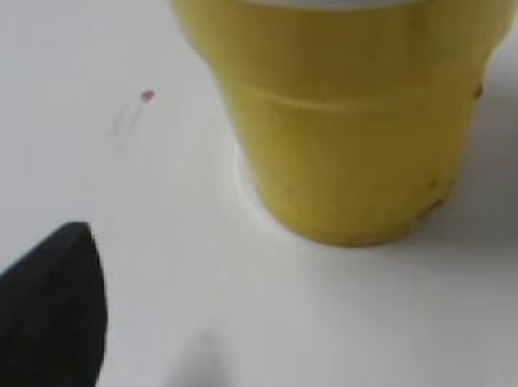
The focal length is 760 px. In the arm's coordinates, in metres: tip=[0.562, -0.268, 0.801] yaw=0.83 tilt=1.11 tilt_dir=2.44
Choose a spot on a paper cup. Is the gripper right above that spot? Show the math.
Paper cup: at (340, 13)
Spot straight below the gripper: (332, 361)
Offset right in the image: about 0.005 m
Offset up in the image: about 0.015 m
Image right, in the arm's axes = (cos(yaw), sin(yaw)) = (cos(0.83), sin(0.83)) = (0.675, 0.738)
Image up, in the arm's axes = (-sin(yaw), cos(yaw)) = (-0.738, 0.675)
Move = offset right * image right + offset up * image up = 0.005 * (0.675, 0.738) + 0.015 * (-0.738, 0.675) = (-0.008, 0.014) m
Target = tip + move = (0.562, -0.268) + (-0.008, 0.014) = (0.554, -0.254) m
Distance to move = sqrt((-0.008)^2 + 0.014^2) = 0.016 m
Lined up (within 0.02 m)? 0.016 < 0.02, so yes
